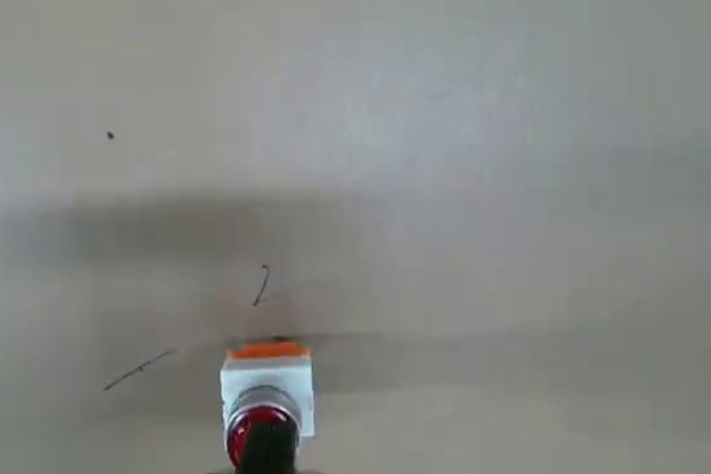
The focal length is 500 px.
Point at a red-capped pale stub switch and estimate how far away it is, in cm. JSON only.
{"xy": [267, 375], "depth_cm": 19.7}
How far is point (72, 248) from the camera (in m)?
0.234
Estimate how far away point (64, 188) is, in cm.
22.9
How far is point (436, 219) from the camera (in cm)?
23.3
